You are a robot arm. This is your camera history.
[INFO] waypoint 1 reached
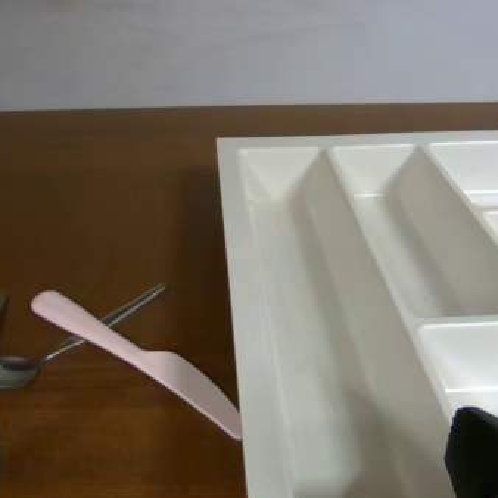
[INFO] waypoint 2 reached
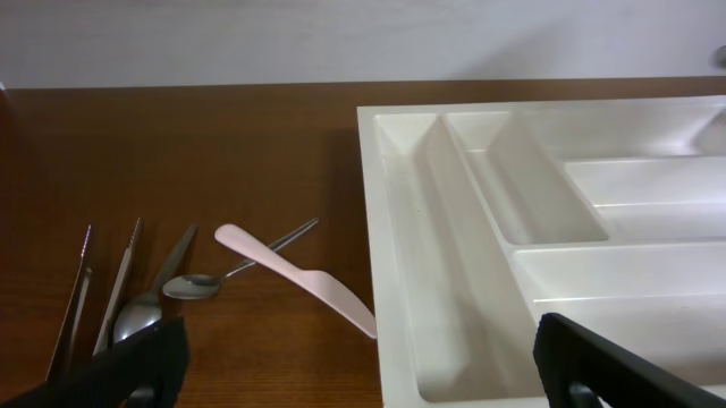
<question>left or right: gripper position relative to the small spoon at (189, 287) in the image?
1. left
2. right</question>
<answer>2</answer>
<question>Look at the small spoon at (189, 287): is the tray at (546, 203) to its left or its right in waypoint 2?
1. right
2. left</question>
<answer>1</answer>
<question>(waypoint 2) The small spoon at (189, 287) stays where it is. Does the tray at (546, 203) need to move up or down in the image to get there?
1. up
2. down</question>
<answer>2</answer>
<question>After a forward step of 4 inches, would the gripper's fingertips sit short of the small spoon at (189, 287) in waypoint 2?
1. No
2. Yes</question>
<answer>2</answer>
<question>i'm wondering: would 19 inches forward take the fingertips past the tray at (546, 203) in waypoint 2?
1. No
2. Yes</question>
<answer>2</answer>
